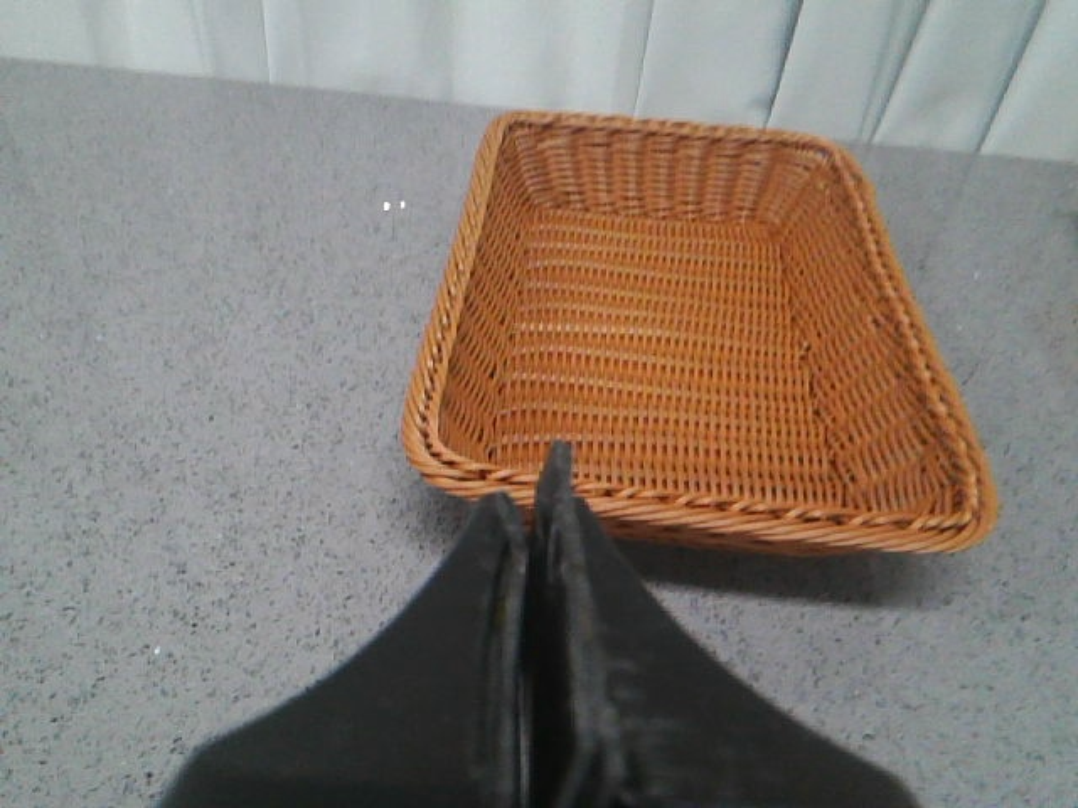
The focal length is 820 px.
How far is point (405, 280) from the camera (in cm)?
52.4
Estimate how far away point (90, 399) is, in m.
0.428
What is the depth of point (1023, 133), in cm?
71.5
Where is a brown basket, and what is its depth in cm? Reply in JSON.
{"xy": [676, 298], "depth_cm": 50.7}
